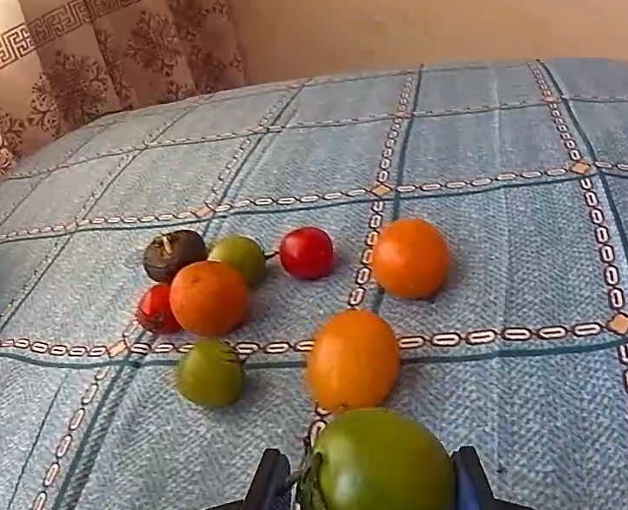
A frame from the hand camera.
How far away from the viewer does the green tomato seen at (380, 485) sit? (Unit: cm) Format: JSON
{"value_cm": 9.4}
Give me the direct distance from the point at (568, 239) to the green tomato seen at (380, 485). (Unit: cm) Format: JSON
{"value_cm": 20.9}
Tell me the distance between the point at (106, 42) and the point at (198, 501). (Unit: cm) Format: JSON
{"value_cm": 89.1}
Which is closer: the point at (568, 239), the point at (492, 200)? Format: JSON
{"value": "point at (568, 239)"}
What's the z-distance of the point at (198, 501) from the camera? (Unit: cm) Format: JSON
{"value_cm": 19.1}
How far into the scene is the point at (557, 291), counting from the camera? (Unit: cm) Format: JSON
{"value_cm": 23.0}
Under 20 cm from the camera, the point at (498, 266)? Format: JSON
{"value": false}
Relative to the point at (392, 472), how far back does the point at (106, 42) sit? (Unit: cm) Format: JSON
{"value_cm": 76.3}
